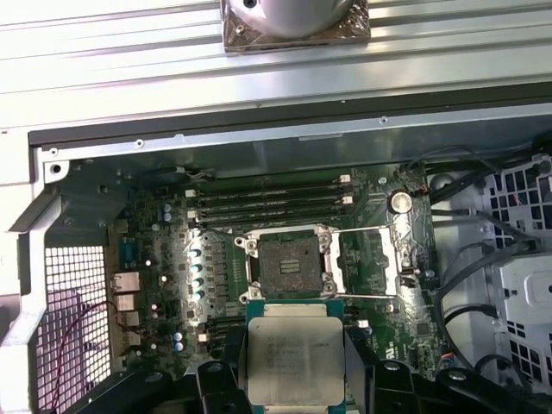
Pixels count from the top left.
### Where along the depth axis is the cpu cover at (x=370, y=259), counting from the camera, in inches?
13.1 in

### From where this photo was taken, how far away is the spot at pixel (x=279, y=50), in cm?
37.3 cm

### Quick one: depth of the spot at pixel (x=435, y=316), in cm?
32.1 cm

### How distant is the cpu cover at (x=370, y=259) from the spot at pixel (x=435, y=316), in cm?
8.1 cm

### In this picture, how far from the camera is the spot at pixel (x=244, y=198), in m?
0.337 m

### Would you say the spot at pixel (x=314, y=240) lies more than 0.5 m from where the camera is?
no

